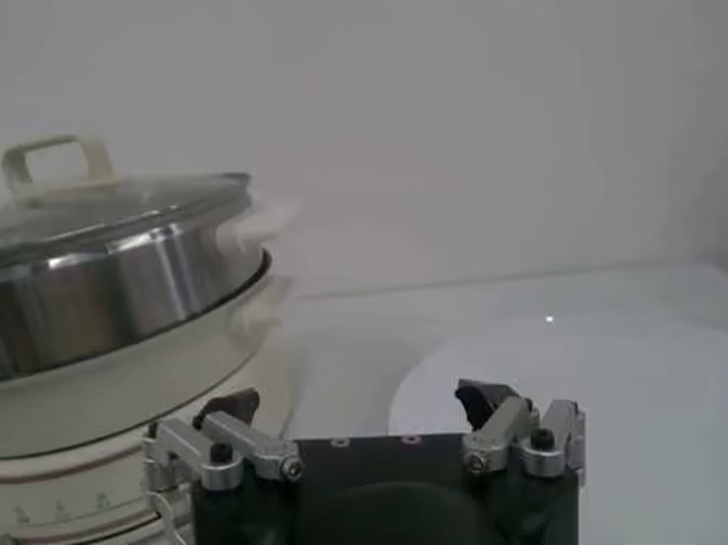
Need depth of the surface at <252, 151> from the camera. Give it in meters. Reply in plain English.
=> Depth: 0.668 m.
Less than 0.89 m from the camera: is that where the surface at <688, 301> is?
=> Yes.
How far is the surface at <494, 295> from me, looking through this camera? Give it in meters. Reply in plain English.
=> I'd estimate 0.665 m.
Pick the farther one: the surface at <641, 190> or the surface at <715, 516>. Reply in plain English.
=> The surface at <641, 190>, by depth.
